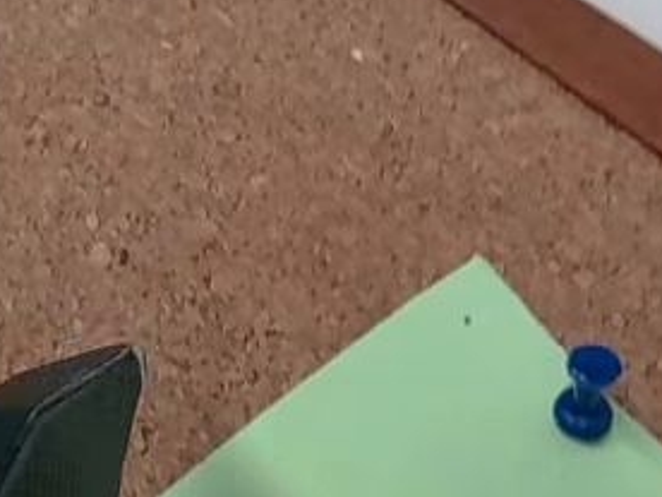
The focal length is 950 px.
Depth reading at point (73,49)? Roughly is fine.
18 cm

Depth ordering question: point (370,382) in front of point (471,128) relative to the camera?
Yes

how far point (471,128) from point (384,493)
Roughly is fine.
7 cm

